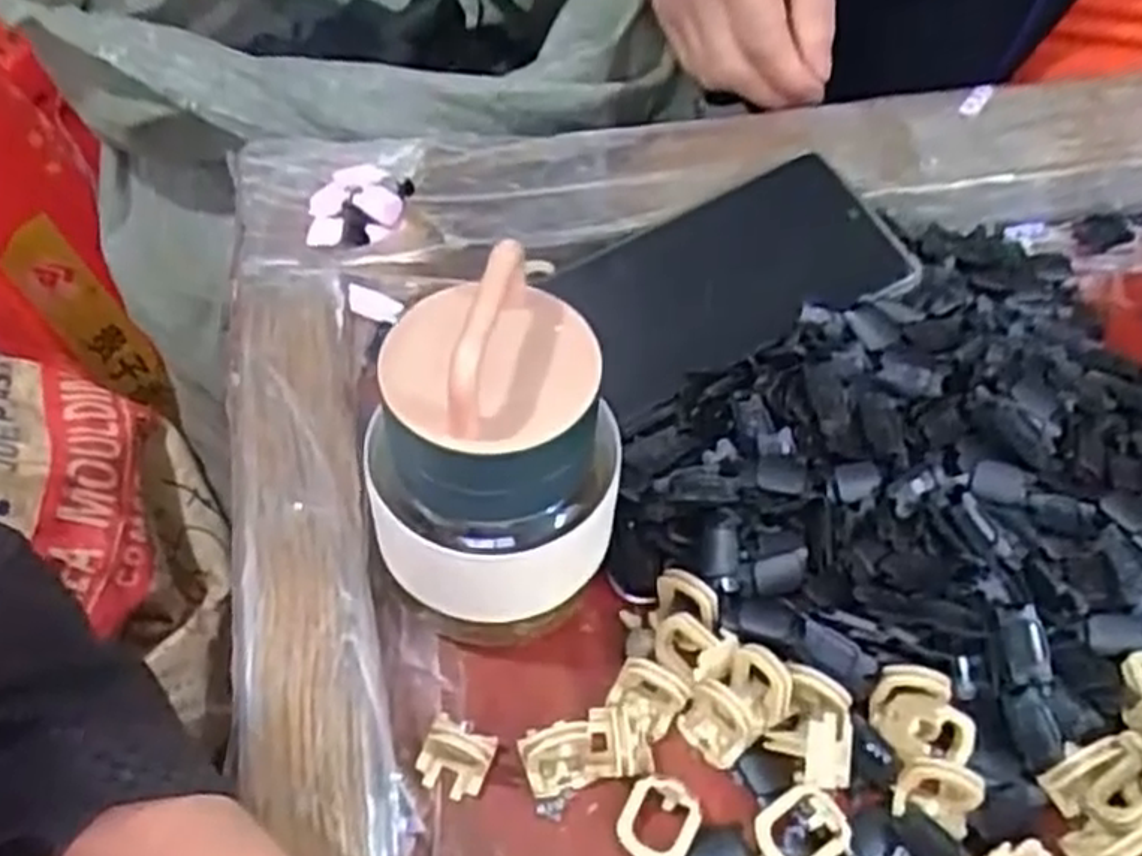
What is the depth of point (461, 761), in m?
0.301
